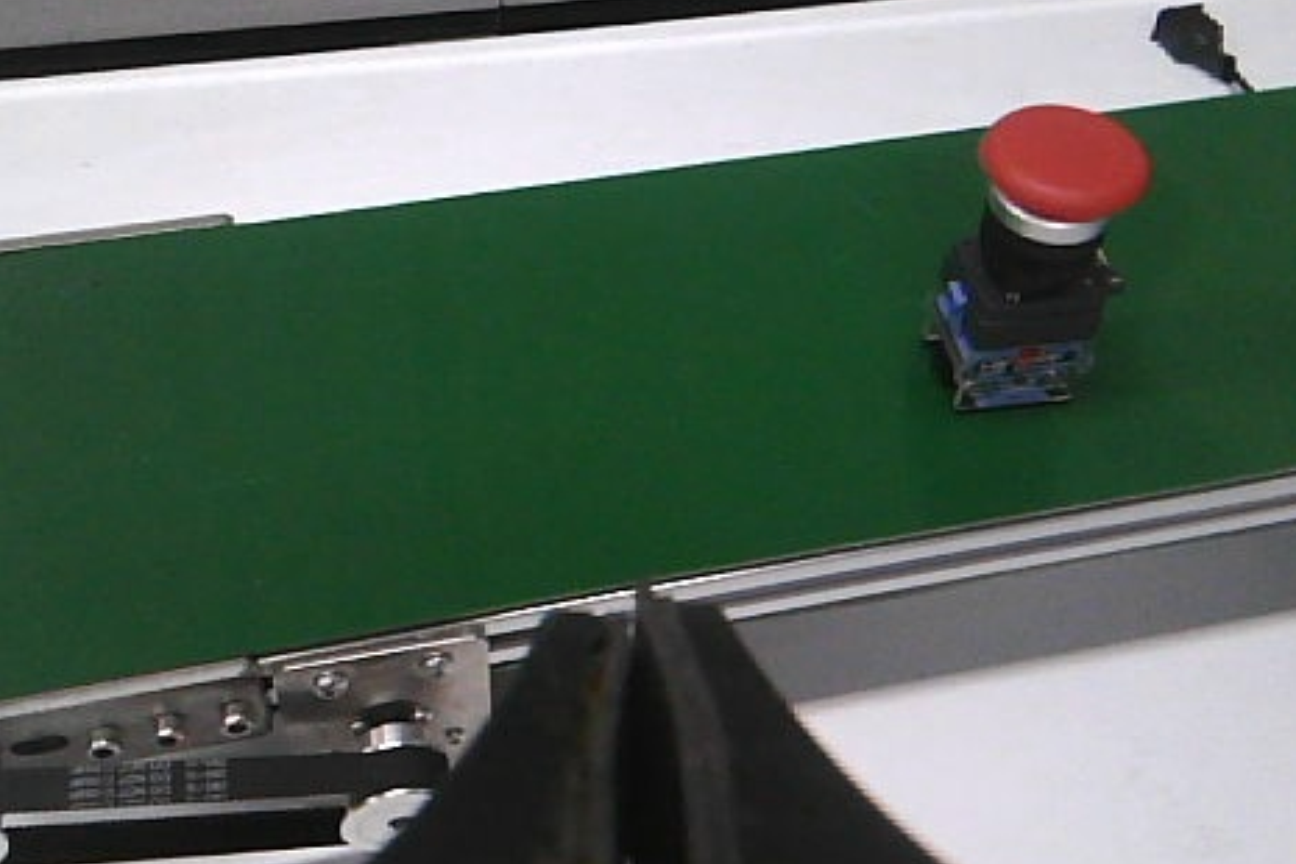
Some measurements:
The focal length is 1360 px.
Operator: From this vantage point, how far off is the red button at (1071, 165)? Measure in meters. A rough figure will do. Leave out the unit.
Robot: 0.31
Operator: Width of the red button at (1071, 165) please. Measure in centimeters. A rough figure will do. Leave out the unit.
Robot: 4
